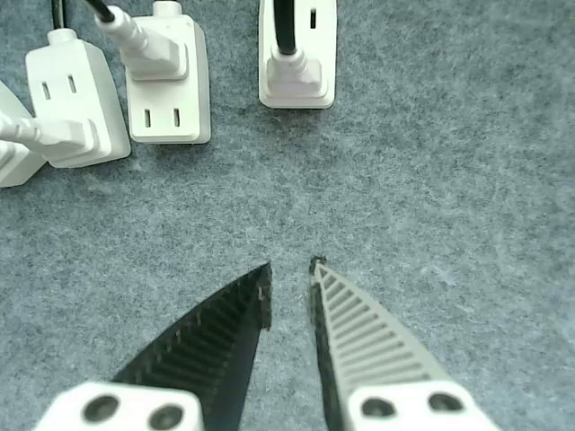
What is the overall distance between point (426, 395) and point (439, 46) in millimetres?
139

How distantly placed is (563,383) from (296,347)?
4.85 inches

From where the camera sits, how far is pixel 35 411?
22.0 centimetres

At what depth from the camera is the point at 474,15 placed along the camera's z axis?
16.0 cm

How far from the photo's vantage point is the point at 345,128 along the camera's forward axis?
174 millimetres

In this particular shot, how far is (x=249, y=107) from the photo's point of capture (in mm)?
177

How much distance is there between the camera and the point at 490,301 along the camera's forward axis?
0.18 metres

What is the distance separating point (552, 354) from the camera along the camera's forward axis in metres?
0.18

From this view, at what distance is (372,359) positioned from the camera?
89mm

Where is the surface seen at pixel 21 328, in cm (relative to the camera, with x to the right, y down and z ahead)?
(-13.8, 5.9, 21.1)

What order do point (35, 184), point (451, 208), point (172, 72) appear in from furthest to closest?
point (35, 184) > point (451, 208) > point (172, 72)

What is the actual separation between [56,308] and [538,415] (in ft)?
0.79

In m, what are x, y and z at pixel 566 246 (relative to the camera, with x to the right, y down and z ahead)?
(0.119, 0.013, 0.173)

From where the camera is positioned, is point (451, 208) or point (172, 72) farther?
point (451, 208)

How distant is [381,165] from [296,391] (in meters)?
0.12

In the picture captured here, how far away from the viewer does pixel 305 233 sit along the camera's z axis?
0.604 ft

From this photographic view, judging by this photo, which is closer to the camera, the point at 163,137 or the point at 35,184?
the point at 163,137

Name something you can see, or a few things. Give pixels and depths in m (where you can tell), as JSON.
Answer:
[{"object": "corded block", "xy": [311, 40], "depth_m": 0.149}, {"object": "two-slot block", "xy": [174, 99], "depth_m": 0.159}, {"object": "white cord", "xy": [49, 135]}]
